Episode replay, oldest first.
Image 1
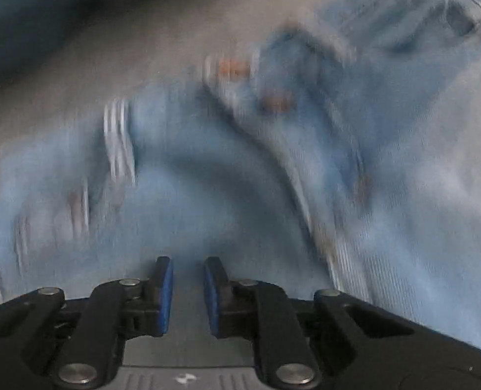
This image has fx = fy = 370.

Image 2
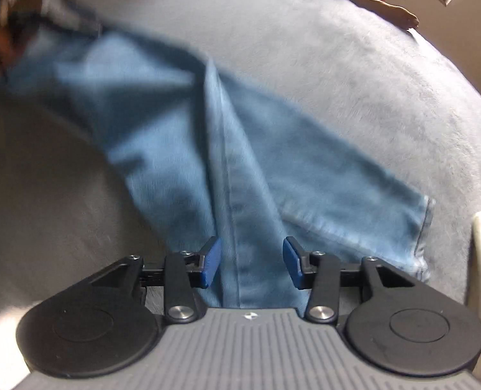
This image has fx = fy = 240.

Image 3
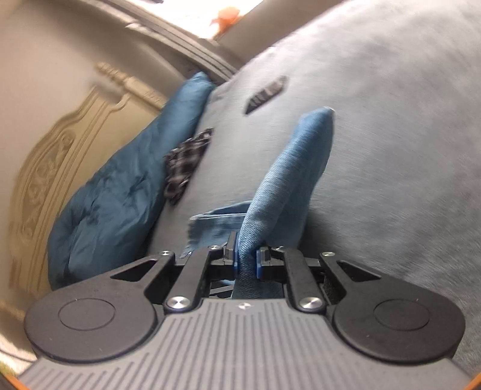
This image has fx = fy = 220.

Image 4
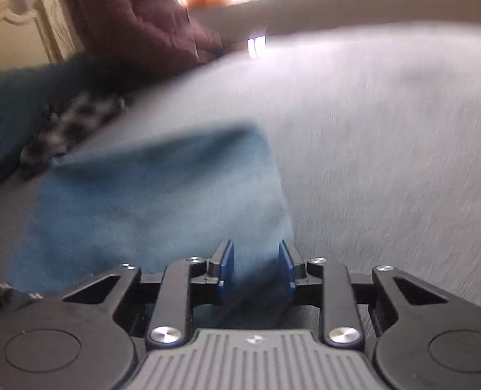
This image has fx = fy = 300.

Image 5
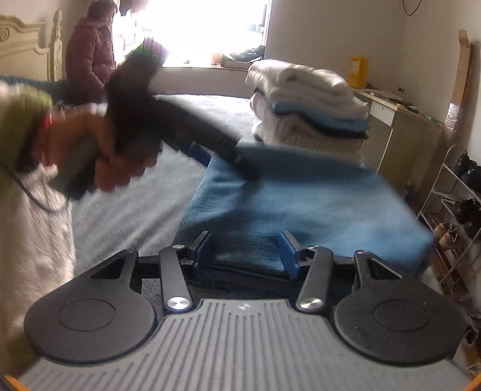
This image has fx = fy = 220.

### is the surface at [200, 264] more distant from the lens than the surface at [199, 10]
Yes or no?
No.

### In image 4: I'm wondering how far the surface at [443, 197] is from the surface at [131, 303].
Best guess: 9.9 inches.

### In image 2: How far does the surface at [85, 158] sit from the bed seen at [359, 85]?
Best guess: 12.3 inches.

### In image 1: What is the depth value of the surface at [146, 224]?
Approximately 5.8 inches.

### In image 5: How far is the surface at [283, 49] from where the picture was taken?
Around 61.7 inches.

